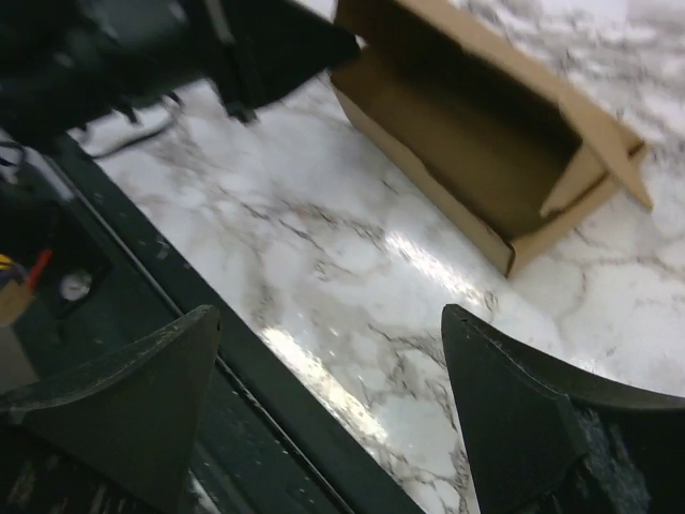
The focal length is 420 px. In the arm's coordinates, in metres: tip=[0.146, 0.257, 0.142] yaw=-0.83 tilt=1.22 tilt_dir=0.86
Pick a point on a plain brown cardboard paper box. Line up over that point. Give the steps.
Plain brown cardboard paper box: at (498, 139)
Going straight down, the gripper lands at: (402, 355)
Gap right in the image ≈ 0.078 m
Gap up in the image ≈ 0.146 m
Image right, in the arm's axes = (cos(yaw), sin(yaw)) = (cos(-0.83), sin(-0.83)) = (0.675, -0.738)
Image up, in the arm's axes = (-sin(yaw), cos(yaw)) = (0.738, 0.675)
Move = gap right × image right + gap up × image up = 0.078 × (0.675, -0.738) + 0.146 × (0.738, 0.675) = (0.160, 0.041) m
Goal = tip + move = (0.146, 0.257) + (0.160, 0.041) = (0.306, 0.298) m
Length of the move = √(0.160² + 0.041²) = 0.165 m
Lined up before the move (within 0.02 m)? 0.165 ≥ 0.02, so no
